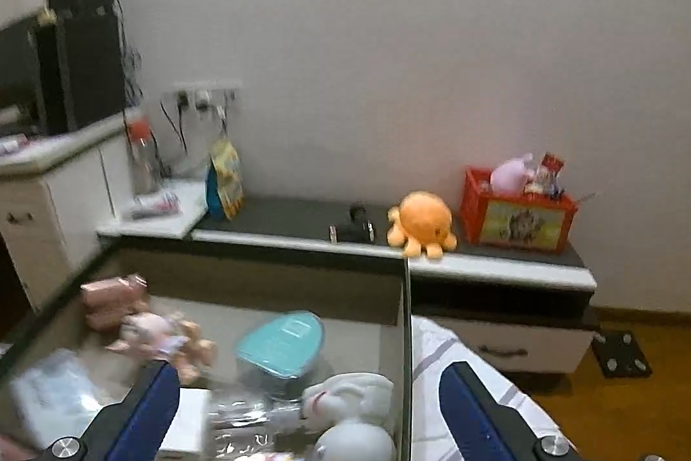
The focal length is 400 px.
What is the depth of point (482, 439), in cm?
8.1
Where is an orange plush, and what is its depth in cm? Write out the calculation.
Pixel: (420, 221)
Endpoints: (421, 253), (423, 191)
Size in pixels = √((423 - 421)² + (253 - 191)²) = 62 px
Actual size ≈ 16.0 cm
Depth = focal length × actual size / size in pixels = 400 × 16.0 / 62 = 103.2 cm
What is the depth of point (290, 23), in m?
1.016
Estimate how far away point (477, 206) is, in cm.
100.3
